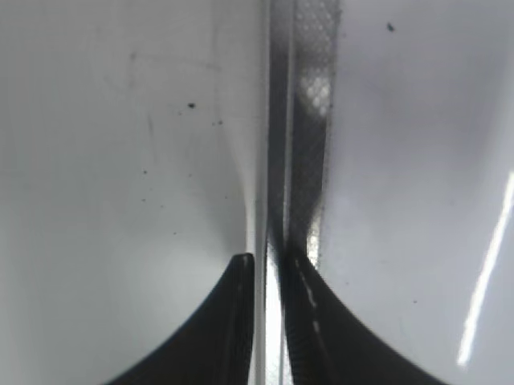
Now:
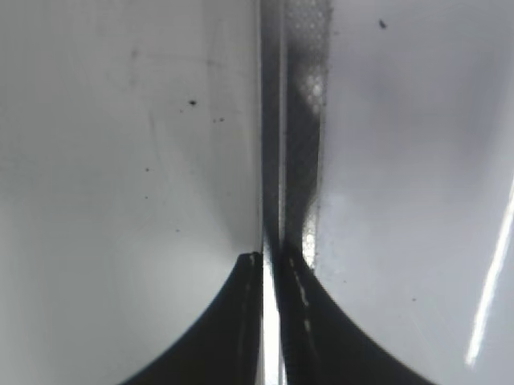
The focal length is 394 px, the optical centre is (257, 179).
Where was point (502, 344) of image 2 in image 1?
[484, 352]
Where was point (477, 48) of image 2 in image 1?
[456, 63]
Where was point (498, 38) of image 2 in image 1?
[476, 54]
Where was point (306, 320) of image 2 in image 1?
on the gripper
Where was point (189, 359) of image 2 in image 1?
on the gripper
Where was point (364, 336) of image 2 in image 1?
on the gripper
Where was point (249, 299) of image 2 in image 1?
on the gripper
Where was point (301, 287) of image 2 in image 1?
on the gripper
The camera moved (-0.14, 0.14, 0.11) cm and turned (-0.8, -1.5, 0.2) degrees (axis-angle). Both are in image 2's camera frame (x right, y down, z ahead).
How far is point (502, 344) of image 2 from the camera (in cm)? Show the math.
Same point in image 1: (484, 352)
Lens distortion: small
Without the rotation = (484, 352) rotated by (0.8, 1.5, -0.2) degrees = (497, 347)
Parallax in x = 497 - 502 = -5 px, too small to triangulate
Depth by eye: about 14.0 cm
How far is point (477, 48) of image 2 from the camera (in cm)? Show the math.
Same point in image 1: (456, 63)
Lens distortion: small
Without the rotation = (456, 63) rotated by (0.8, 1.5, -0.2) degrees = (470, 55)
Parallax in x = 470 - 477 = -7 px, too small to triangulate
Depth by eye: about 9.7 cm
